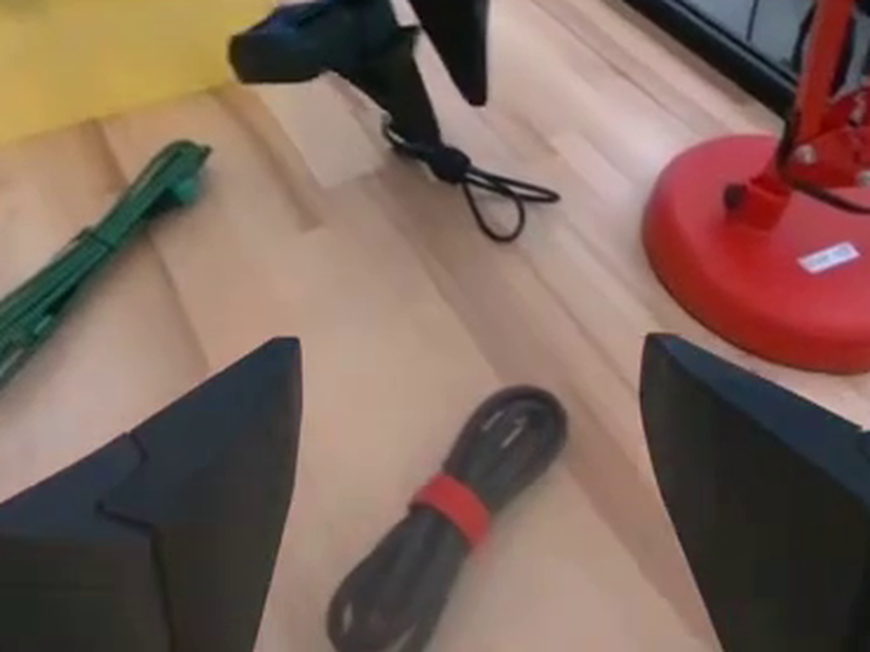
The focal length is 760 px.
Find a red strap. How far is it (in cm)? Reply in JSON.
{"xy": [446, 493], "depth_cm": 27.1}
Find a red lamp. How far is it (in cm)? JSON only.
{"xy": [796, 254], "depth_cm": 36.7}
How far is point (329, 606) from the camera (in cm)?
25.4
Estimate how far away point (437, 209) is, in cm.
40.9
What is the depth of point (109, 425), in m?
0.310
